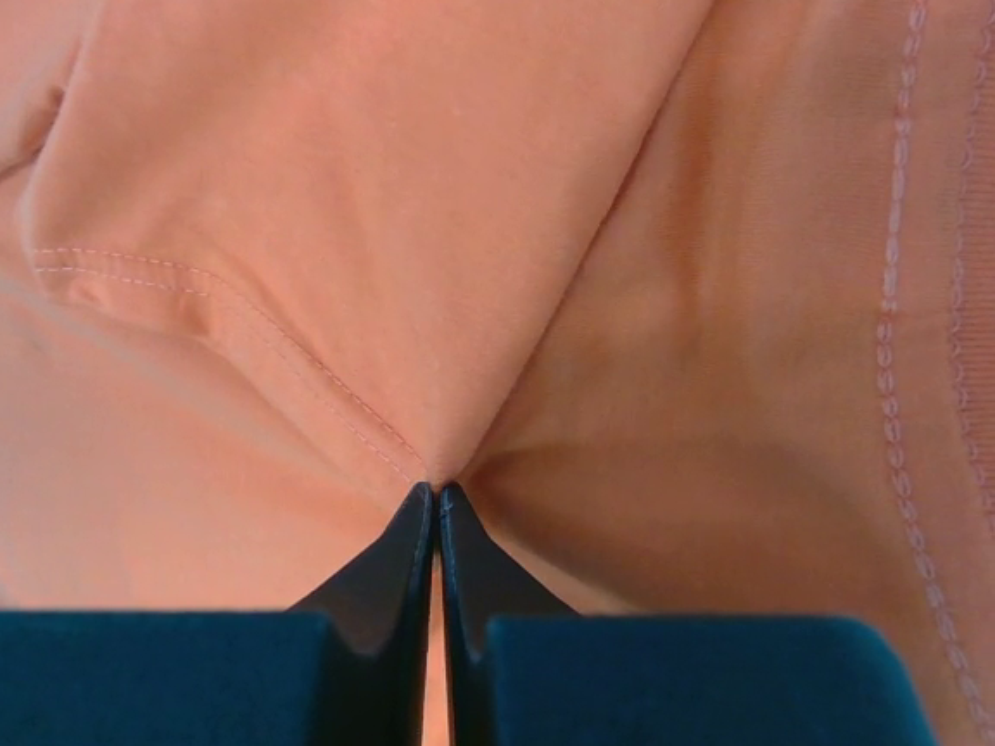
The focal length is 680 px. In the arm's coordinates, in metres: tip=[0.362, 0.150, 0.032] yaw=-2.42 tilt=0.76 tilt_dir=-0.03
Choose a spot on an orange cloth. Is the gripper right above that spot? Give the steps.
Orange cloth: at (627, 261)
Where the gripper would land: (461, 481)
Offset right in the image ≈ 0.031 m
Offset up in the image ≈ 0.052 m
Image right, in the arm's axes = (cos(yaw), sin(yaw)) = (cos(-2.42), sin(-2.42)) = (-0.751, -0.661)
Image up, in the arm's axes = (-sin(yaw), cos(yaw)) = (0.661, -0.751)
Move = offset right × image right + offset up × image up = 0.031 × (-0.751, -0.661) + 0.052 × (0.661, -0.751) = (0.011, -0.060) m
Goal = tip + move = (0.362, 0.150) + (0.011, -0.060) = (0.373, 0.090) m
Length of the move = √(0.011² + (-0.060)²) = 0.061 m
Lined up (within 0.02 m)? 0.061 ≥ 0.02, so no
